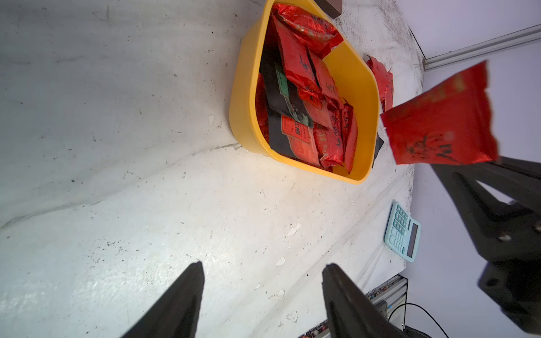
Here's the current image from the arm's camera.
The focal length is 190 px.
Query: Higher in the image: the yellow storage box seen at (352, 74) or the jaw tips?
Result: The yellow storage box seen at (352, 74)
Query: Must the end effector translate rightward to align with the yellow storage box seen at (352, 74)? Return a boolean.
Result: True
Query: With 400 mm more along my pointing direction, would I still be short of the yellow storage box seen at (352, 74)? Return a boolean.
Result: False
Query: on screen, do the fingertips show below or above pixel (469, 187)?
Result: Below
